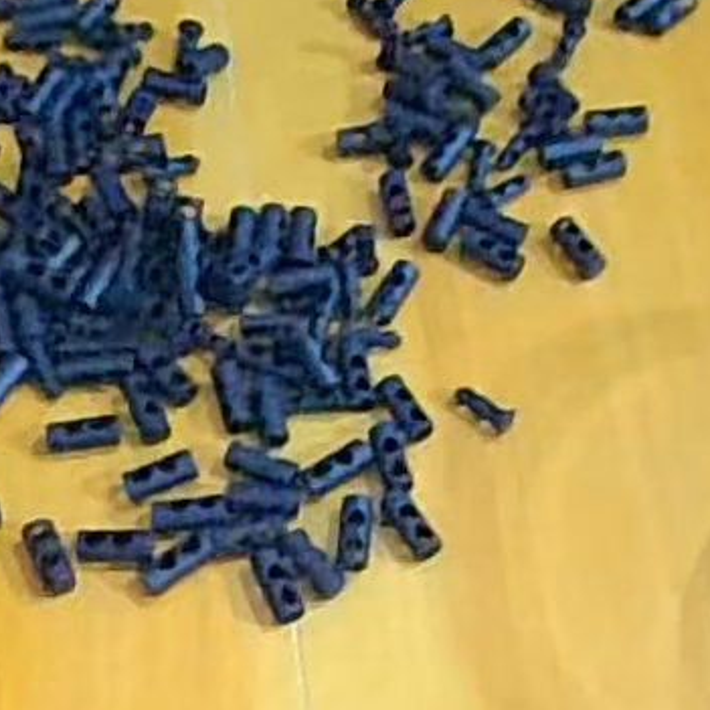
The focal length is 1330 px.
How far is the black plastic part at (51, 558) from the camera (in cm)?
31.9
